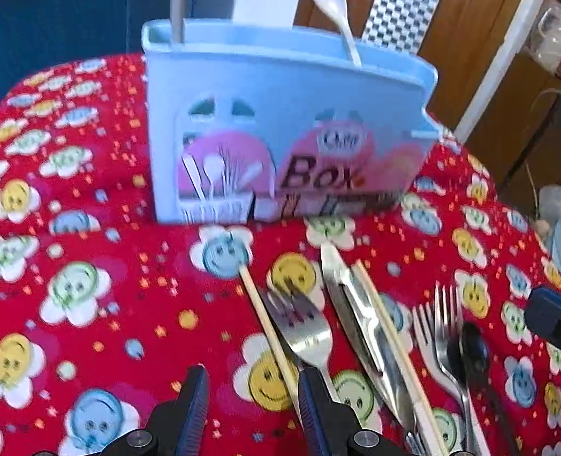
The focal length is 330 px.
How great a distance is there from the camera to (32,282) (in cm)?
14.3

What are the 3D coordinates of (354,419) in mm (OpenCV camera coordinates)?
(22, 52, 80)

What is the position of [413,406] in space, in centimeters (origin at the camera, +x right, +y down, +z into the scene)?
(7.0, 8.7, 14.1)

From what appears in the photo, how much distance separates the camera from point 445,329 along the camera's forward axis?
17.5cm

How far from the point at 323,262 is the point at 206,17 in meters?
1.339

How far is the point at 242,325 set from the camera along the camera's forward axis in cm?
15.8

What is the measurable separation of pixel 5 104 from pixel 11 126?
76mm

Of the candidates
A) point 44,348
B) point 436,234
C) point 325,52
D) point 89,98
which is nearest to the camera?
point 44,348

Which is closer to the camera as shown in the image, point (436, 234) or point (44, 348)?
point (44, 348)

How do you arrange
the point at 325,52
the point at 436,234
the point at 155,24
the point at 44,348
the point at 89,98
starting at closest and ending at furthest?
the point at 44,348, the point at 155,24, the point at 325,52, the point at 436,234, the point at 89,98

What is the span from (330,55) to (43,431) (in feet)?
0.867

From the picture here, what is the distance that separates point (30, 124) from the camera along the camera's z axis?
23.8cm

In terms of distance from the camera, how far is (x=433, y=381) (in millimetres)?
156

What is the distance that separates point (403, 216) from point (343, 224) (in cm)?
5.8

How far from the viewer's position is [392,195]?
9.48 inches

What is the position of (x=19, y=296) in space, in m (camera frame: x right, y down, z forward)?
(-0.141, 0.030, 0.136)

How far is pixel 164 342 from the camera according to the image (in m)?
0.142

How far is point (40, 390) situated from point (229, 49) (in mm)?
174

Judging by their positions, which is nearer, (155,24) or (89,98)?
(155,24)

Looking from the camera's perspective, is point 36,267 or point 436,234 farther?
point 436,234

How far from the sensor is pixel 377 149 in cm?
19.3

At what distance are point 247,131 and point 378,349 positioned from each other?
0.129 metres

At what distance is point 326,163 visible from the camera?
7.37 inches
